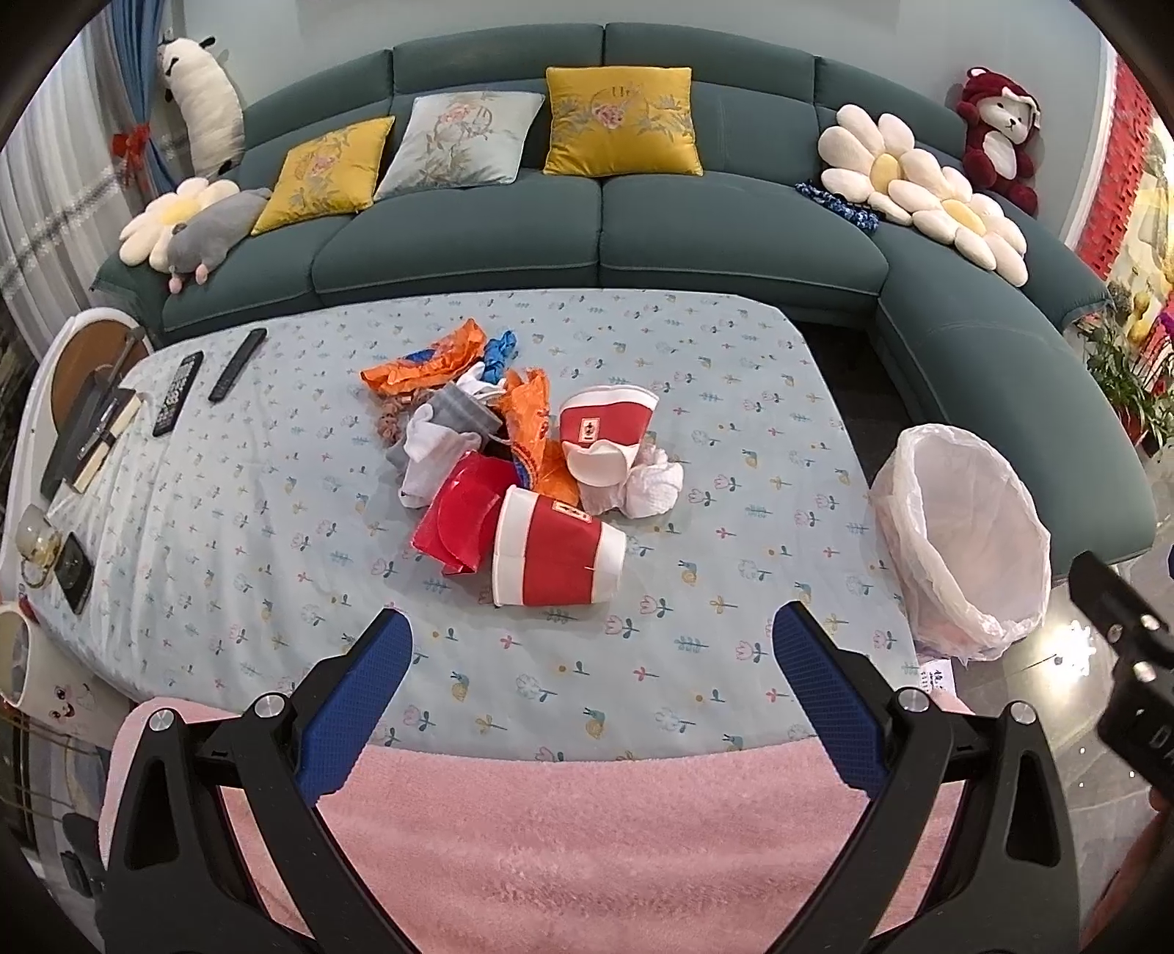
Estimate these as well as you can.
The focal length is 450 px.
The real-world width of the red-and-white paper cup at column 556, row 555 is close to 0.087 m.
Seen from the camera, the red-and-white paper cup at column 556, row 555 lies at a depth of 0.299 m.
